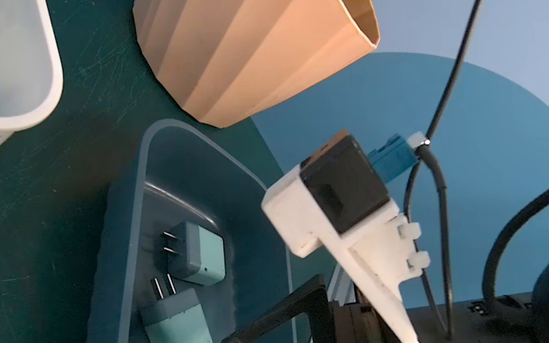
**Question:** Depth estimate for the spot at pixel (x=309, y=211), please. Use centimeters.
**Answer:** Approximately 15.5 cm.

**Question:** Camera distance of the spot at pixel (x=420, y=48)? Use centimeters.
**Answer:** Approximately 47.7 cm.

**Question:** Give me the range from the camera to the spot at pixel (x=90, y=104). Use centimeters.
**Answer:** Approximately 30.6 cm.

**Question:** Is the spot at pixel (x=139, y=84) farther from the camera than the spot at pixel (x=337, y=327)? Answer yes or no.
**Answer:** Yes.

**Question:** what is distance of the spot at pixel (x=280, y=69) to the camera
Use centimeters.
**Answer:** Approximately 33.8 cm.

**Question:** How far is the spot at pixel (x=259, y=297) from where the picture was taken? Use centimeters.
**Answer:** Approximately 35.0 cm.

